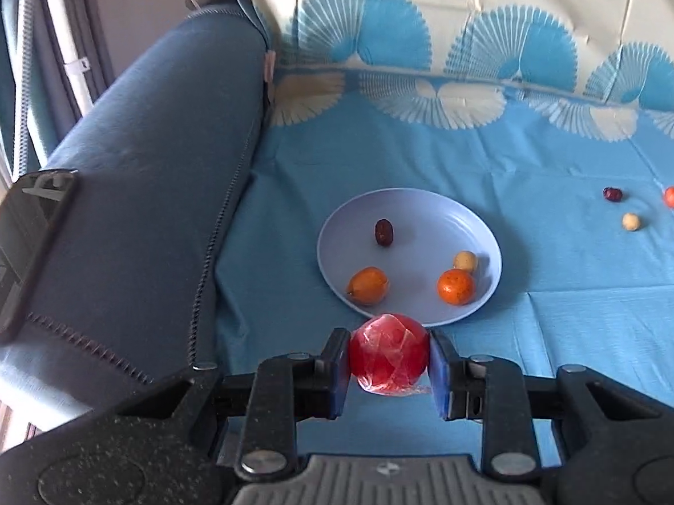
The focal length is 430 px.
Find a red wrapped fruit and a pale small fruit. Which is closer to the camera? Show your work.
Red wrapped fruit: pixel (386, 361), depth ≈ 13.2 cm
Pale small fruit: pixel (464, 261), depth ≈ 45.3 cm
Comparison: 13.2 < 45.3
Answer: red wrapped fruit
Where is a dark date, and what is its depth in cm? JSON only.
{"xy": [383, 233], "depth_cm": 48.0}
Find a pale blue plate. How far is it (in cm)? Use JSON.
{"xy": [346, 221], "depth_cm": 48.7}
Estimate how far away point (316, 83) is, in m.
0.720
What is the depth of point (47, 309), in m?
0.210
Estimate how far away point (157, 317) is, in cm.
28.8
